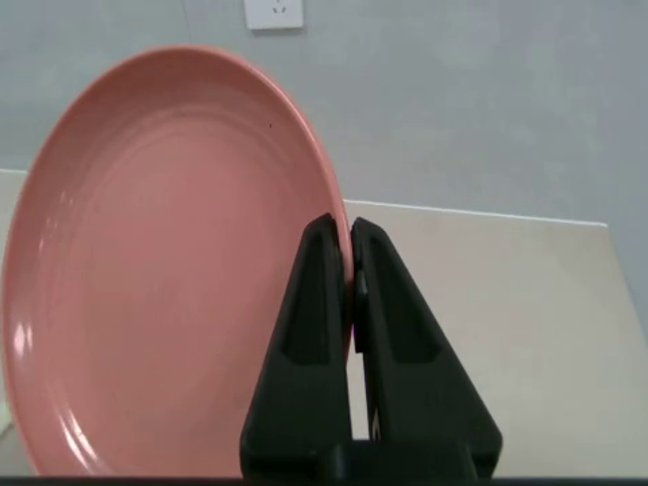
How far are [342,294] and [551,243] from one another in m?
0.560

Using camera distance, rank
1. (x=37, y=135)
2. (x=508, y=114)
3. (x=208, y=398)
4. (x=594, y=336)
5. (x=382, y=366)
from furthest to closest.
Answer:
(x=37, y=135) → (x=508, y=114) → (x=594, y=336) → (x=208, y=398) → (x=382, y=366)

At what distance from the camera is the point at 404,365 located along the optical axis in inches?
3.17

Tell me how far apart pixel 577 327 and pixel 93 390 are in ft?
1.517

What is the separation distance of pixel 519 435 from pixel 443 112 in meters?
0.401

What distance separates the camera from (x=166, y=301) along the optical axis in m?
0.161

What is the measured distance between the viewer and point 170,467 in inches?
5.94

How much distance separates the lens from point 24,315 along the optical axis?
176mm

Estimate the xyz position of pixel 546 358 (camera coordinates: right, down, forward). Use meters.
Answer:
(0.218, 0.114, 0.436)

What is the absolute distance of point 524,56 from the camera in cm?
52.3

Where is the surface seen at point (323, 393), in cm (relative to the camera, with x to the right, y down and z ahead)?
(0.0, 2.5, 7.3)

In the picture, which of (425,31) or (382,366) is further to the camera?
(425,31)

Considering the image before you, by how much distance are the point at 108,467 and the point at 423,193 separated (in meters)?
0.579

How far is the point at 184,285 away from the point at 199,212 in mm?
27

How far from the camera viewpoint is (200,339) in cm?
15.4

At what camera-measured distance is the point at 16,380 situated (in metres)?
0.171

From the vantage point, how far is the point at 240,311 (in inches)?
5.78

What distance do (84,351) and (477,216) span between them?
1.871 feet

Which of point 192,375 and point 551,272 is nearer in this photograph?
point 192,375

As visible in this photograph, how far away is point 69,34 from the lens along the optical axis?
73.8 cm

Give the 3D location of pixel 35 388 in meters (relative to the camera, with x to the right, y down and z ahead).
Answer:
(-0.115, 0.058, 0.172)

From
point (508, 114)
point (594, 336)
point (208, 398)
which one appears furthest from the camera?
point (508, 114)
